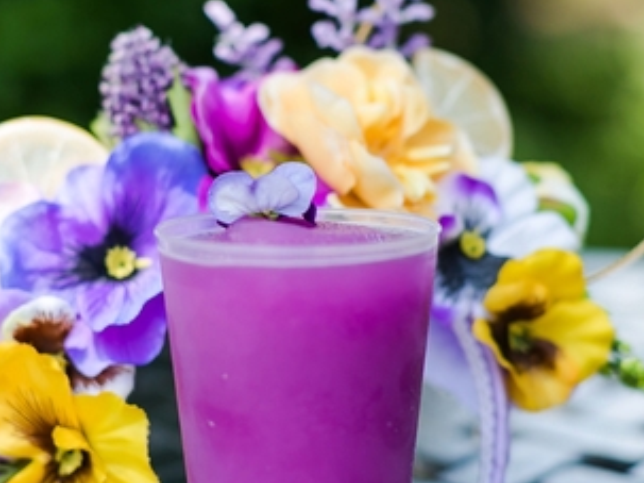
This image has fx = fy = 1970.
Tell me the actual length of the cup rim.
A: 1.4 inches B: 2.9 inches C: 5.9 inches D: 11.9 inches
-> B
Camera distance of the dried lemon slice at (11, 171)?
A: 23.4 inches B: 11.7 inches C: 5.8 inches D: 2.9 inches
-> A
